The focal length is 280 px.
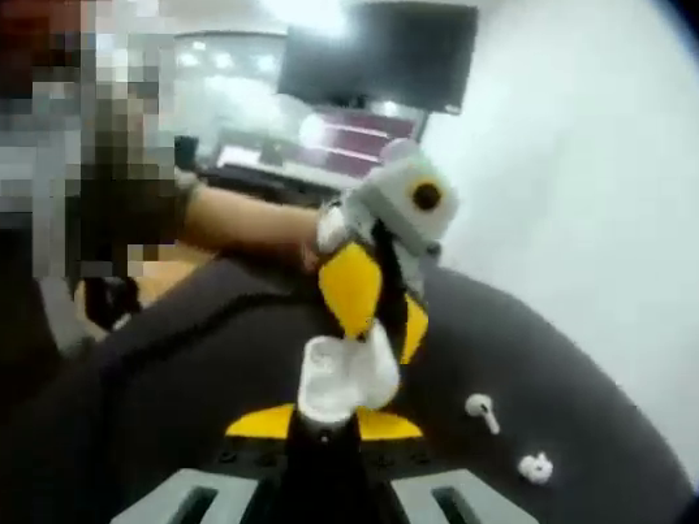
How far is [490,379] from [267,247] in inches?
10.36

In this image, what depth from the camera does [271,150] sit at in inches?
91.70

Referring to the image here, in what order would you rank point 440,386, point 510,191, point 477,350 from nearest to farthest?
point 440,386 < point 477,350 < point 510,191

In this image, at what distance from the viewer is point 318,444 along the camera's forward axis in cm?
9.2

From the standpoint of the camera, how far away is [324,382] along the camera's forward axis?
0.097 m

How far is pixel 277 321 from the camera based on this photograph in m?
0.191

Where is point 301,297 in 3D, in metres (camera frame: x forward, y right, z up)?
(0.245, -0.043, -0.032)

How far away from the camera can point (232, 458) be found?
0.192 feet

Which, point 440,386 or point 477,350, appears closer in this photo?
point 440,386

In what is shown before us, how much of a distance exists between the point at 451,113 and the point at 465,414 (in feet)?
2.069

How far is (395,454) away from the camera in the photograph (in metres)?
0.068

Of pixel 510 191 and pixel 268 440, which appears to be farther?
pixel 510 191

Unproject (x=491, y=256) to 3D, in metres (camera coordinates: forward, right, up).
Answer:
(0.911, 0.518, 0.026)

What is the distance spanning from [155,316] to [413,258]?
0.197 m

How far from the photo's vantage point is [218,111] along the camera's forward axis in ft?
7.022

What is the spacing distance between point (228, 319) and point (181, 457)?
0.110 meters

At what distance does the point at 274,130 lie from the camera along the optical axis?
2276 millimetres

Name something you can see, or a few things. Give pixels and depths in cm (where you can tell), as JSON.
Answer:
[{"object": "case", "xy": [348, 369]}, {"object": "dark monitor", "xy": [383, 53], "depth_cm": 60.0}]
